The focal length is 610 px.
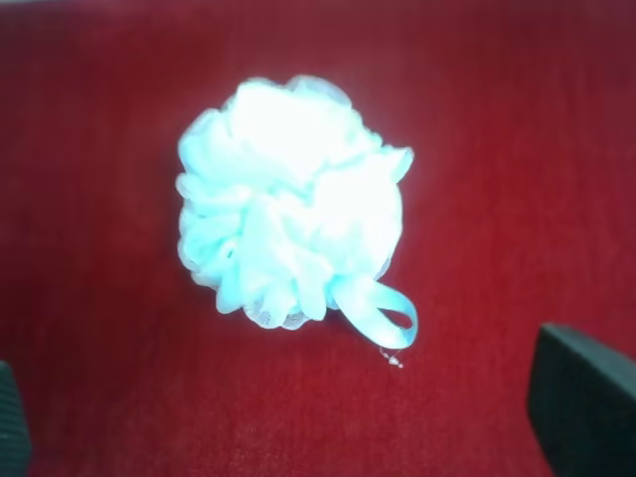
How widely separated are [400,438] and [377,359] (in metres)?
0.049

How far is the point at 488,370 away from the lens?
0.382 m

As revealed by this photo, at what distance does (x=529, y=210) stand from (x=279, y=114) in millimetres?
197

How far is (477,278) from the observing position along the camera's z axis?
1.319 ft

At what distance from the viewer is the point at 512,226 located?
415 mm

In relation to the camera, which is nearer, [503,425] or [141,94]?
[503,425]

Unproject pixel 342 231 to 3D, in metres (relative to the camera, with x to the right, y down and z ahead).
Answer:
(0.010, -0.010, 0.315)

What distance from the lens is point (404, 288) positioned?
400 mm

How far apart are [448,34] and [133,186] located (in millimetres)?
261

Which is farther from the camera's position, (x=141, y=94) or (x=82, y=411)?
(x=141, y=94)

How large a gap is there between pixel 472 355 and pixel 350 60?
23.6 centimetres

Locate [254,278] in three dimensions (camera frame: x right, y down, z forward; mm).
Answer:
(-36, 15, 321)

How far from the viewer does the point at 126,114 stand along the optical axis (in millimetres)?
447

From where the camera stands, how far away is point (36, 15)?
0.481 metres

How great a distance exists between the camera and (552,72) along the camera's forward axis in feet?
1.502

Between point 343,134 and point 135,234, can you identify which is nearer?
point 343,134

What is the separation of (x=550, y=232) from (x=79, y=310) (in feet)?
1.031

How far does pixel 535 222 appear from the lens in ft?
1.365

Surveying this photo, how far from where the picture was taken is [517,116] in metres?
0.444

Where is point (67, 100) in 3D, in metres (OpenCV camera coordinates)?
(-0.188, -0.110, 0.451)

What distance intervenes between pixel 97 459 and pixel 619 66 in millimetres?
451
